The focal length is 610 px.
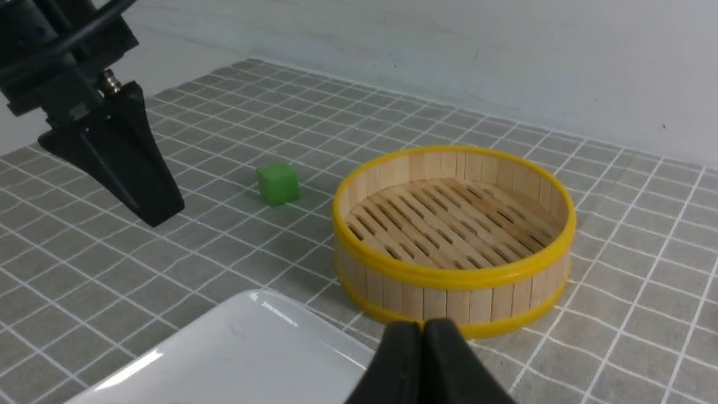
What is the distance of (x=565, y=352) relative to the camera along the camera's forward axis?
0.478m

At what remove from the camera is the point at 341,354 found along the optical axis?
1.582 ft

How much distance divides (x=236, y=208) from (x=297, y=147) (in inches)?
6.29

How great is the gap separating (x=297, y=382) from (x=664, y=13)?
1.871 ft

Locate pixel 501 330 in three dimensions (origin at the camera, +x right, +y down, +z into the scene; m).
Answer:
(0.118, 0.107, 0.497)

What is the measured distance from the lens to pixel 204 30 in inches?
48.11

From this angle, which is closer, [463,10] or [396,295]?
[396,295]

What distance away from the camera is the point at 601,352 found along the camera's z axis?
18.72 inches

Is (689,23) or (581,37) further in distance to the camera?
(581,37)

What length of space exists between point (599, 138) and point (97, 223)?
2.047 feet

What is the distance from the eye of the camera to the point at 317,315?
0.533 m

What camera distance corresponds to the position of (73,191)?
2.458 feet

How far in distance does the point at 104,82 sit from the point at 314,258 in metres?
0.316

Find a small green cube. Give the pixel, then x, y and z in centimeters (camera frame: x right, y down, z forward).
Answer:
(277, 182), at (-8.9, -2.1, 67.6)

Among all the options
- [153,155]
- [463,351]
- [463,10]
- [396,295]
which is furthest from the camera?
[463,10]

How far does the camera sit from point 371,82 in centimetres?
100.3

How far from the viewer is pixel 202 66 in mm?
1112

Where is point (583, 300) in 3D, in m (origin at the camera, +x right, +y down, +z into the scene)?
(0.199, 0.087, 0.529)
